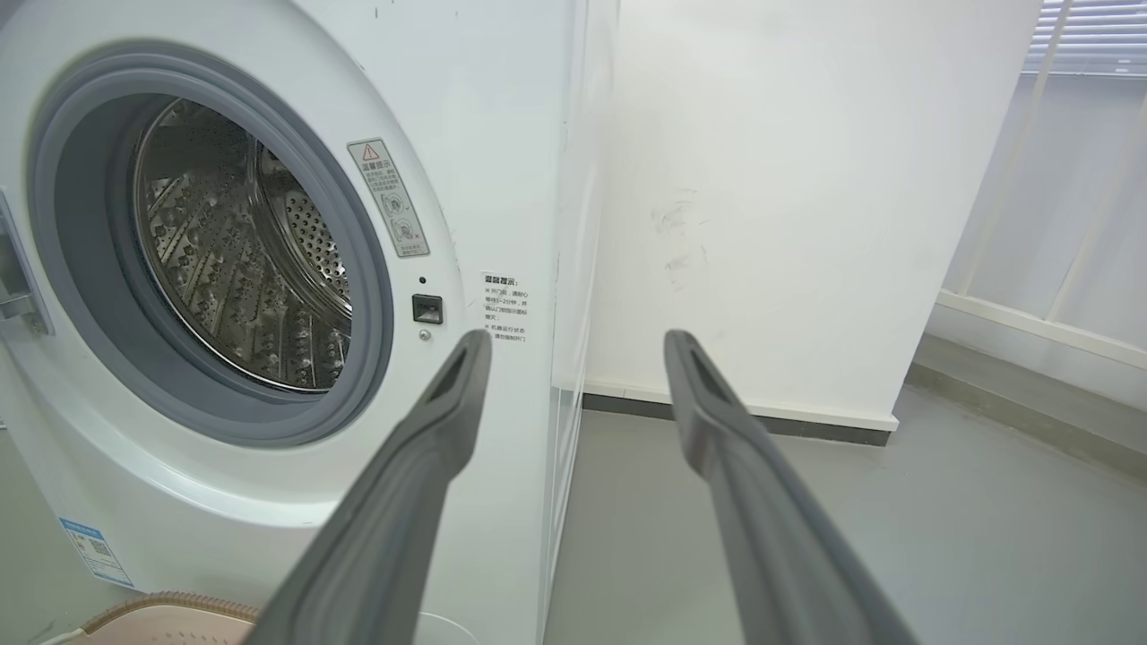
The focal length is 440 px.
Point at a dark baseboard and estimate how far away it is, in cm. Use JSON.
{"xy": [607, 404], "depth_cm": 105.7}
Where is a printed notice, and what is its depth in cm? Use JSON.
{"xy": [507, 296], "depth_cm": 30.2}
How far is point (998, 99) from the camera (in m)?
0.697
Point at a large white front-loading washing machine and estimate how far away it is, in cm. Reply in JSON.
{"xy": [300, 171], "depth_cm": 30.4}
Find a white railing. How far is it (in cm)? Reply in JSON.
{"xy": [1017, 319], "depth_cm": 119.1}
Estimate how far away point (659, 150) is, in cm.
82.7
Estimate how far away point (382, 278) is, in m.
0.336
